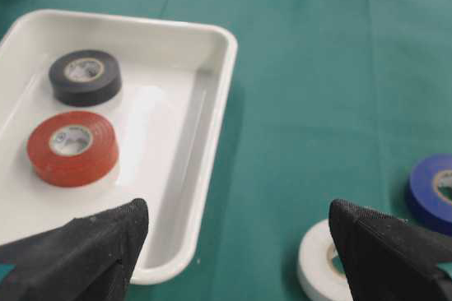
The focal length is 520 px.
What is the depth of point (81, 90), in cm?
47.2
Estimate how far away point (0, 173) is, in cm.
43.9
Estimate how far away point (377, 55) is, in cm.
56.1
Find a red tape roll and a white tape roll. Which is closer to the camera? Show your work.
Red tape roll: pixel (72, 146), depth ≈ 44.1 cm
White tape roll: pixel (323, 283), depth ≈ 36.4 cm
Compare the depths: 36.4 < 44.1
Closer to the camera: white tape roll
